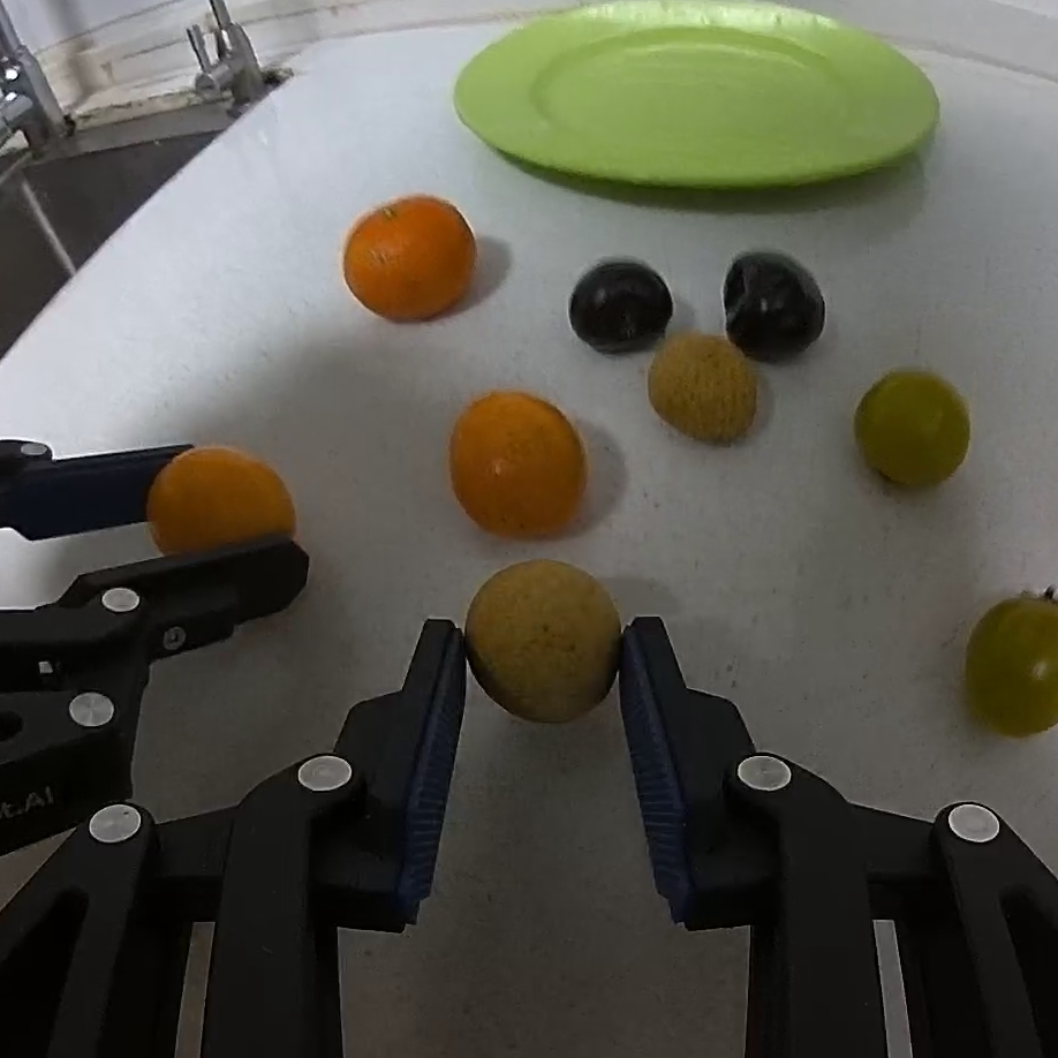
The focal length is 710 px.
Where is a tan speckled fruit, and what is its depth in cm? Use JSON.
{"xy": [541, 620], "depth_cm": 11.2}
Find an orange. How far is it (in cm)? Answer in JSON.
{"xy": [515, 448], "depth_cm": 14.8}
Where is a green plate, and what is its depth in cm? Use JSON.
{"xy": [636, 89], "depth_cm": 29.7}
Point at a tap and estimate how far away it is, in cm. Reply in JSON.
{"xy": [227, 58], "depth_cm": 38.4}
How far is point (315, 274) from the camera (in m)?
0.243
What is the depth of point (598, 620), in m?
0.114
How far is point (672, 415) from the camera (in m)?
0.168
